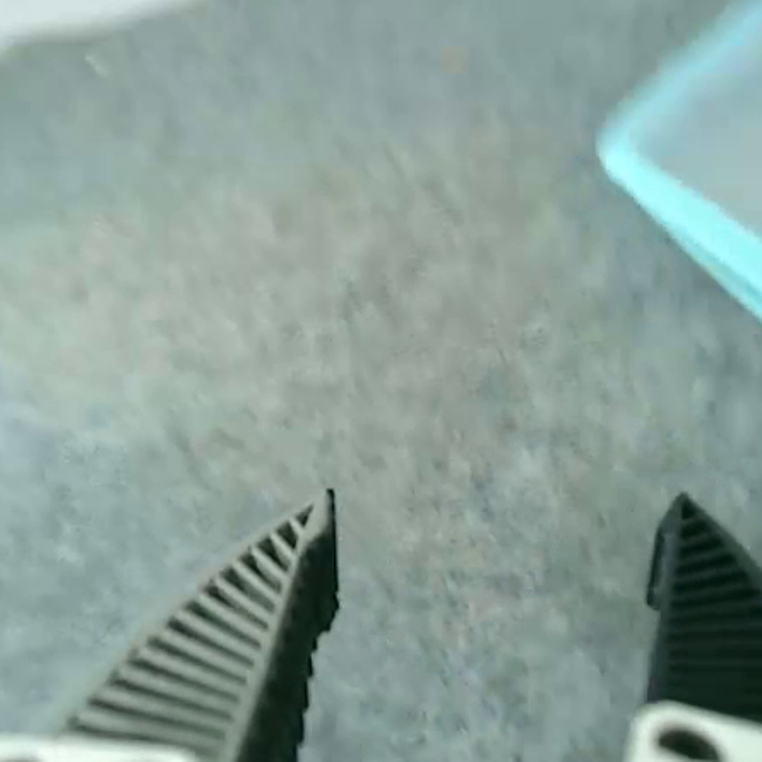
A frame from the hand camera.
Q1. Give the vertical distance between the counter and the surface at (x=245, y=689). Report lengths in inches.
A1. 5.2 inches.

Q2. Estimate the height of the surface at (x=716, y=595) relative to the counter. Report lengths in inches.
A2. 4.2 inches.

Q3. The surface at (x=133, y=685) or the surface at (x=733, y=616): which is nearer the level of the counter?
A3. The surface at (x=733, y=616).

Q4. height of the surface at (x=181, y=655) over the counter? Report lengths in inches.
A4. 5.2 inches.

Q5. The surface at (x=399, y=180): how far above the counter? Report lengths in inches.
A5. 0.0 inches.

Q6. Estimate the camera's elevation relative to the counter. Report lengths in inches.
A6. 8.2 inches.

